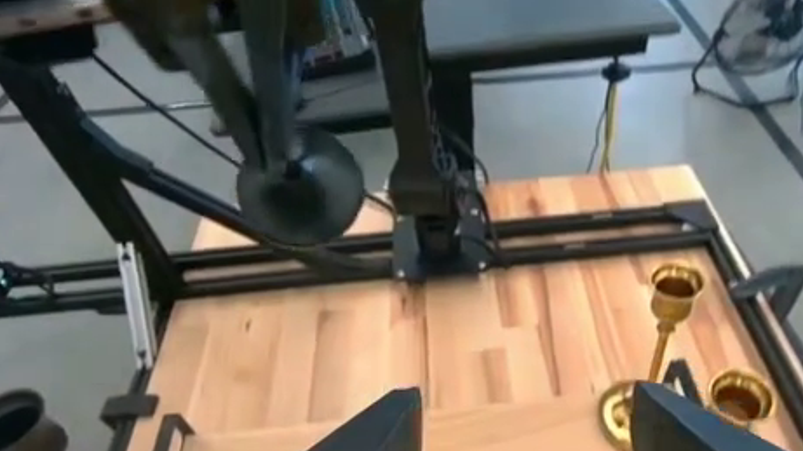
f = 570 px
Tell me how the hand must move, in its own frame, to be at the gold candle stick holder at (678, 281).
Right 110mm, down 48mm, forward 228mm.
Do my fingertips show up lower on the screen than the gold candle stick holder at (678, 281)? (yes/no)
Yes.
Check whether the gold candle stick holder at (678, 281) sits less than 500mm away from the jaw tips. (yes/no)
Yes.
